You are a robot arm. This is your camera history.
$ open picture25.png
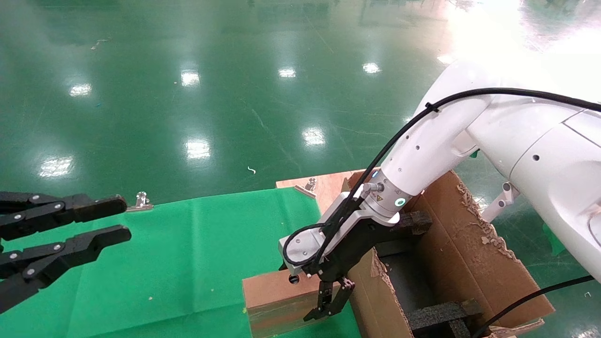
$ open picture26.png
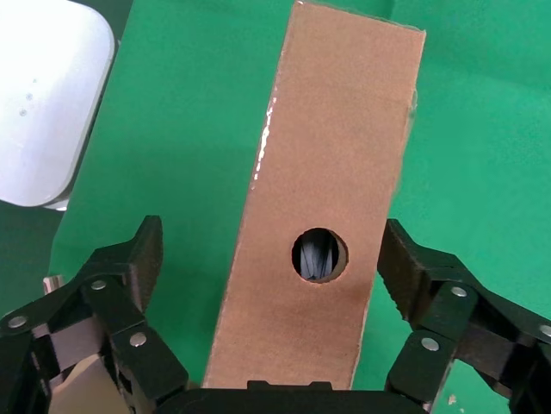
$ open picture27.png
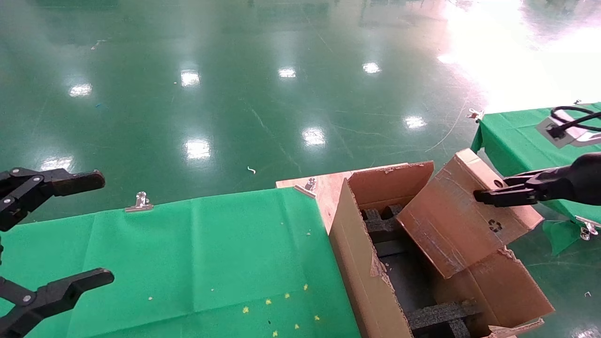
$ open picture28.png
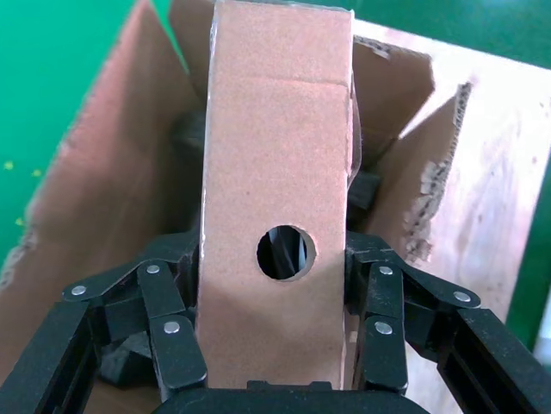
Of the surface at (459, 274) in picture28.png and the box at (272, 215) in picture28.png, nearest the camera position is the box at (272, 215) in picture28.png.
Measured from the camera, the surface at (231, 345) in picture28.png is 12.3 cm away.
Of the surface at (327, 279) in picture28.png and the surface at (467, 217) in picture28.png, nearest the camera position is the surface at (327, 279) in picture28.png.
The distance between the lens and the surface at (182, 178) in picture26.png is 37.1 cm.
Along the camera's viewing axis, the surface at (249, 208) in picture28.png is 12.6 cm out.
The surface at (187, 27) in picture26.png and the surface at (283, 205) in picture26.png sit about 33.2 cm from each other.
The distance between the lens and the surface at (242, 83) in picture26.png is 37.8 cm.
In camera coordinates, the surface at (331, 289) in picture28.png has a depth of 12.9 cm.
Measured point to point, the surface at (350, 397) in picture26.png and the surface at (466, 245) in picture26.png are 33.7 cm apart.
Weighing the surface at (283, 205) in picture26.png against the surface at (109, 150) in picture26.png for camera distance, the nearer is the surface at (283, 205) in picture26.png.
